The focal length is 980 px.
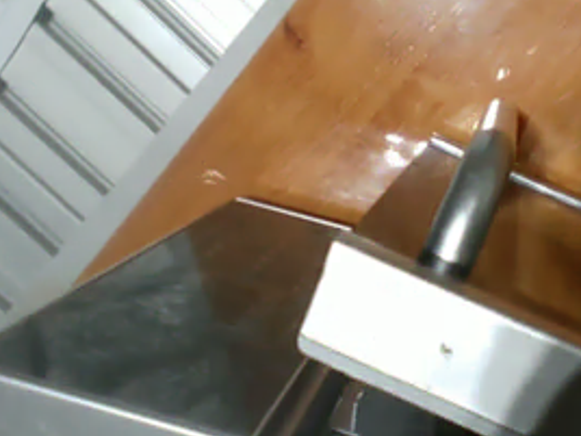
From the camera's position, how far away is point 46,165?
52.2 cm

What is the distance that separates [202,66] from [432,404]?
304 mm

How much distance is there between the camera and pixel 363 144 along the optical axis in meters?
0.481

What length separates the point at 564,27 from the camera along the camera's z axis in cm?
45.0

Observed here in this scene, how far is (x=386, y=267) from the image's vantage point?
8.59 inches

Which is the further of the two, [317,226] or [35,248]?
[35,248]

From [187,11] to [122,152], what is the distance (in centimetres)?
7.9

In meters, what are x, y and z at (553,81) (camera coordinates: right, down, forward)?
(0.123, -0.064, 0.455)

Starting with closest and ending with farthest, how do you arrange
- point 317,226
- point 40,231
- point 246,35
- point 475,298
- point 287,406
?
point 475,298 → point 287,406 → point 317,226 → point 246,35 → point 40,231

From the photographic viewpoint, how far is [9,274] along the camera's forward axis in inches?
21.23

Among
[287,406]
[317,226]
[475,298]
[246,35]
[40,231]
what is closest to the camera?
[475,298]

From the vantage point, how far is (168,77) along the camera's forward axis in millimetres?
498

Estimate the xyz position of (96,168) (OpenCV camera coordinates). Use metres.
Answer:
(-0.100, -0.025, 0.516)

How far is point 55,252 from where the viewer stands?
53.1 centimetres

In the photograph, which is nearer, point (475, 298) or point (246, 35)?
point (475, 298)

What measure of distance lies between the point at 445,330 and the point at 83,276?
34.4cm

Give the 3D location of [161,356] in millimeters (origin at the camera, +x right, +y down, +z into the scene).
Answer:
(-35, 38, 269)

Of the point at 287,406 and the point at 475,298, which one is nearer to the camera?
the point at 475,298

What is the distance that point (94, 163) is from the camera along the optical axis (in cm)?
51.6

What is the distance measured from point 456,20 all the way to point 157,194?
174 millimetres

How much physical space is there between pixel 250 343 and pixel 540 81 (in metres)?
0.232

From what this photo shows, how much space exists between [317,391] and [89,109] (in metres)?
0.270

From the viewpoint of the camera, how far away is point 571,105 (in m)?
0.456
